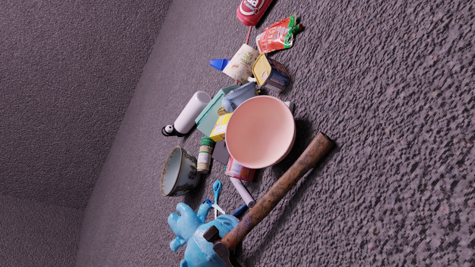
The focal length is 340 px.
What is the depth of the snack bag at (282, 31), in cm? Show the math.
Opposite edges: (257, 47), (302, 25)
Actual size parallel to the image plane ≈ 12.8 cm
Apparent size = √((302 − 257)² + (47 − 25)²) = 50 px
Distance = focal length × actual size / apparent size = 340 × 12.8 / 50 = 87.0 cm
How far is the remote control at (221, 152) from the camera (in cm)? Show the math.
Opposite edges: (223, 140), (223, 164)
Actual size parallel to the image plane ≈ 6.7 cm
Apparent size = 164 − 140 = 24 px
Distance = focal length × actual size / apparent size = 340 × 6.7 / 24 = 94.9 cm
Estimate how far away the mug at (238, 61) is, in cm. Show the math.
Opposite edges: (255, 49), (233, 78)
Actual size parallel to the image plane ≈ 10.2 cm
Apparent size = √((255 − 233)² + (78 − 49)²) = 36 px
Distance = focal length × actual size / apparent size = 340 × 10.2 / 36 = 96.3 cm
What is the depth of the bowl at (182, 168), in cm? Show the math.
Opposite edges: (178, 146), (178, 196)
Actual size parallel to the image plane ≈ 15.7 cm
Apparent size = 196 − 146 = 50 px
Distance = focal length × actual size / apparent size = 340 × 15.7 / 50 = 106.8 cm
